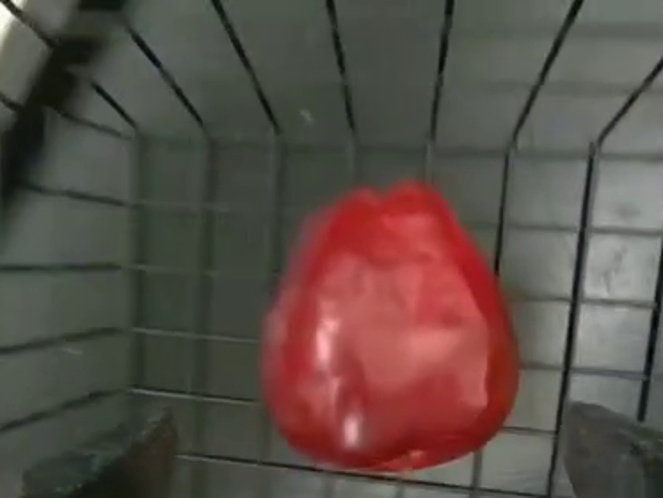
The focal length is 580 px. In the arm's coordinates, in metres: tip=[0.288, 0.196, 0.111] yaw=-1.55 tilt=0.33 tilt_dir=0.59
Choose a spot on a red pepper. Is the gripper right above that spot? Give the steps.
Red pepper: at (390, 349)
Going straight down, the gripper lands at: (388, 389)
Gap right in the picture ≈ 0.000 m
Gap up in the picture ≈ 0.010 m
Picture right, in the arm's axes = (cos(yaw), sin(yaw)) = (cos(-1.55), sin(-1.55)) = (0.021, -1.000)
Picture up, in the arm's axes = (-sin(yaw), cos(yaw)) = (1.000, 0.021)
Move = gap right × picture right + gap up × picture up = 0.000 × (0.021, -1.000) + 0.010 × (1.000, 0.021) = (0.010, 0.000) m
Goal = tip + move = (0.288, 0.196) + (0.010, 0.000) = (0.298, 0.196) m
Distance to move = √(0.010² + 0.000²) = 0.010 m
Lined up (within 0.02 m)? 0.010 < 0.02, so yes
